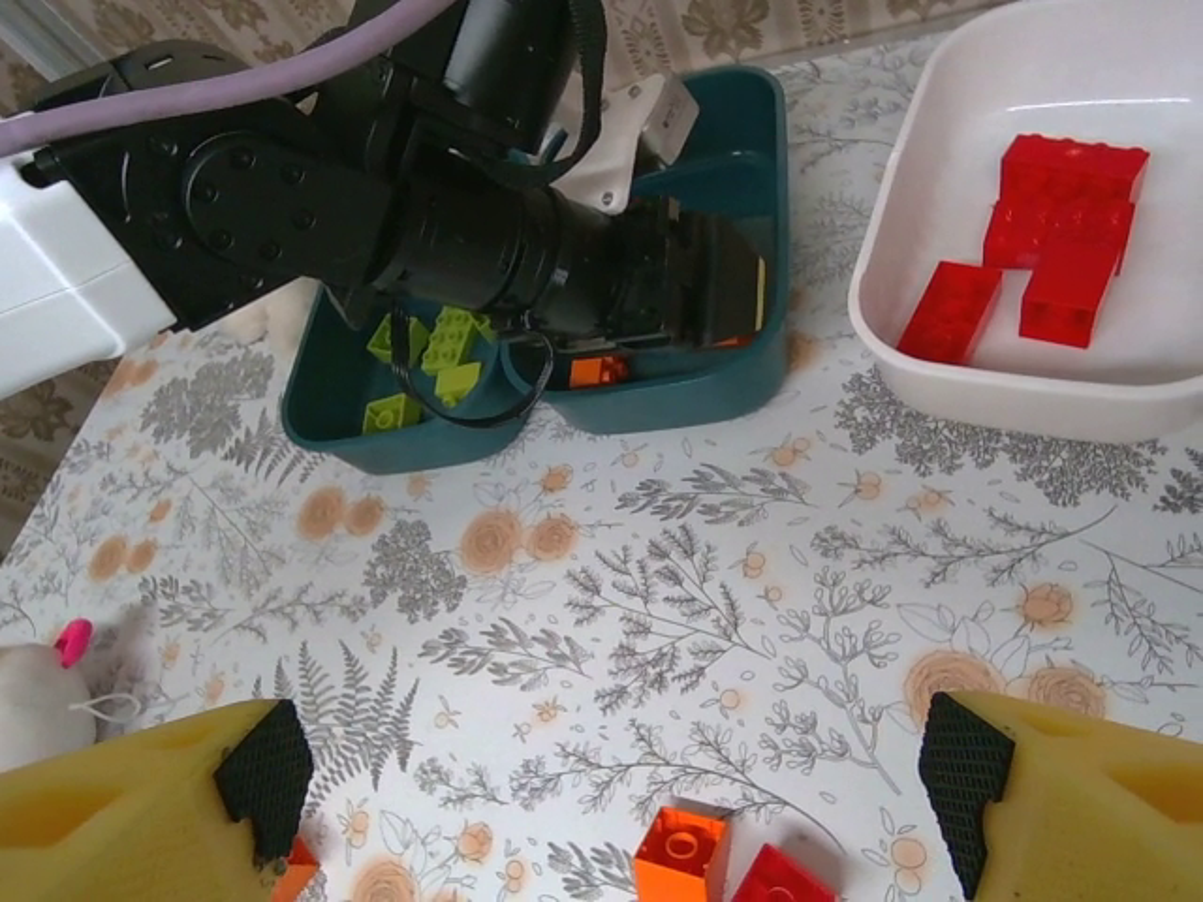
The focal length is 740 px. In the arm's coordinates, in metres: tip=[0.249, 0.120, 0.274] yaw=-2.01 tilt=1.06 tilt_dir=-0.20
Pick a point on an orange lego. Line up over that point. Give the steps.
Orange lego: at (683, 854)
Spot straight below the gripper: (863, 855)
Gap right in the image ≈ -0.069 m
Gap up in the image ≈ 0.002 m
Image right, in the arm's axes = (cos(yaw), sin(yaw)) = (cos(-2.01), sin(-2.01)) = (-0.425, -0.905)
Image up, in the arm's axes = (-sin(yaw), cos(yaw)) = (0.905, -0.425)
Move = gap right × image right + gap up × image up = -0.069 × (-0.425, -0.905) + 0.002 × (0.905, -0.425) = (0.031, 0.062) m
Target = tip + move = (0.249, 0.120) + (0.031, 0.062) = (0.280, 0.182) m
Distance to move = √(0.031² + 0.062²) = 0.069 m
Lined up to begin with (within 0.02 m)? 0.069 ≥ 0.02, so no
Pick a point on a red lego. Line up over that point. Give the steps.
Red lego: at (959, 301)
Spot straight below the gripper: (863, 855)
Gap right in the image ≈ 0.097 m
Gap up in the image ≈ 0.240 m
Image right, in the arm's axes = (cos(yaw), sin(yaw)) = (cos(-2.01), sin(-2.01)) = (-0.425, -0.905)
Image up, in the arm's axes = (-sin(yaw), cos(yaw)) = (0.905, -0.425)
Move = gap right × image right + gap up × image up = 0.097 × (-0.425, -0.905) + 0.240 × (0.905, -0.425) = (0.176, -0.190) m
Target = tip + move = (0.249, 0.120) + (0.176, -0.190) = (0.425, -0.070) m
Distance to move = √(0.176² + (-0.190)²) = 0.259 m
Lined up to begin with (within 0.02 m)? 0.259 ≥ 0.02, so no
